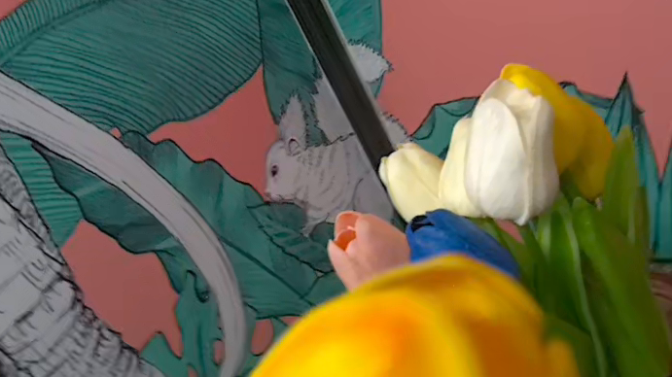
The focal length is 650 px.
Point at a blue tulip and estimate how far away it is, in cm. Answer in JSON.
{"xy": [448, 227], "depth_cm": 22.4}
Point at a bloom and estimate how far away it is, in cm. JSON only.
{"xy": [371, 247], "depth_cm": 24.9}
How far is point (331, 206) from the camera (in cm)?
91.0
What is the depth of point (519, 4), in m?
0.670
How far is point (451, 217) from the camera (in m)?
0.228
